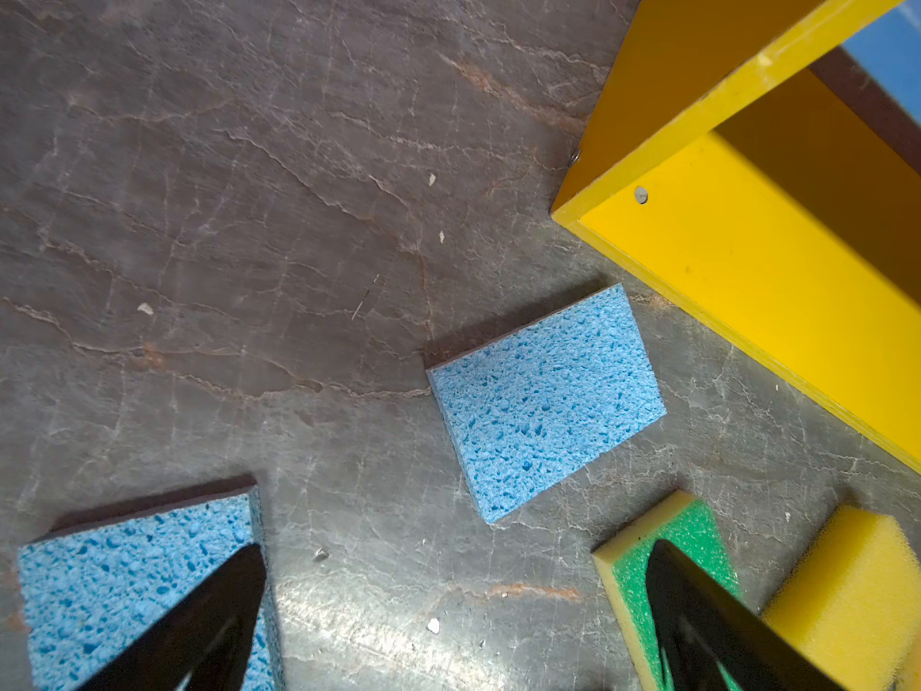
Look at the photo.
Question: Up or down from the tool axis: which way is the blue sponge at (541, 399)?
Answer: It's down in the gripper's frame.

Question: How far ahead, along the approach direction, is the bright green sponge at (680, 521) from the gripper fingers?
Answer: About 8.6 centimetres.

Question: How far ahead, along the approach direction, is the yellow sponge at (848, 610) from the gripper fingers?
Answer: About 7.7 centimetres.

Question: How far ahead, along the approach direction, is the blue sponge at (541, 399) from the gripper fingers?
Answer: About 10.4 centimetres.

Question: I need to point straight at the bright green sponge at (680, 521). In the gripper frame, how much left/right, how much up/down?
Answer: Go 12.3 centimetres right and 9.1 centimetres down.

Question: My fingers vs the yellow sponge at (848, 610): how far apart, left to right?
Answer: 23.6 centimetres right, more or less.

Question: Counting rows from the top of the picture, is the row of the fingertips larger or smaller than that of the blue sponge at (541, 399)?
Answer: The row number is larger for the fingertips.

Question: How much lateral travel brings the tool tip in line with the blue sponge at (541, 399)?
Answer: Roughly 4.5 centimetres right.

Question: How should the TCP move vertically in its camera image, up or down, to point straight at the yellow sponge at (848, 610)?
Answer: Down.

